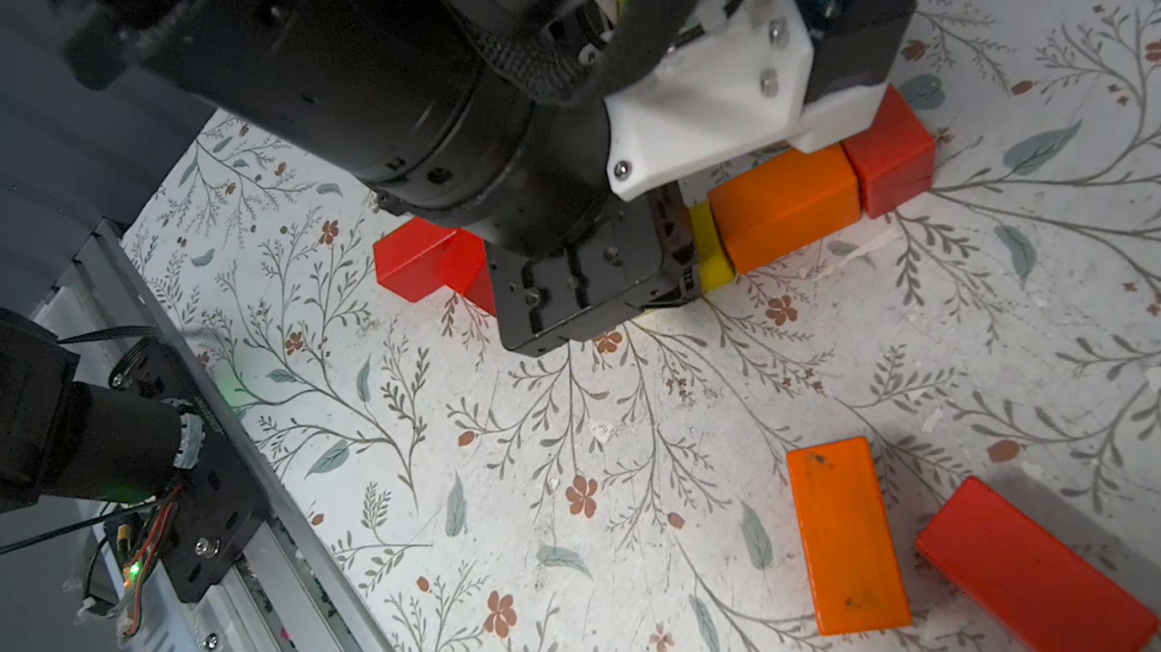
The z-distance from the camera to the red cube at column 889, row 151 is 23.1 centimeters.
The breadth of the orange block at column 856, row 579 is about 2.9 centimeters.
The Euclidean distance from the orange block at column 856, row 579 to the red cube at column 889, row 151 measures 15.7 centimeters.
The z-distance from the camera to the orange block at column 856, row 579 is 18.9 centimeters.
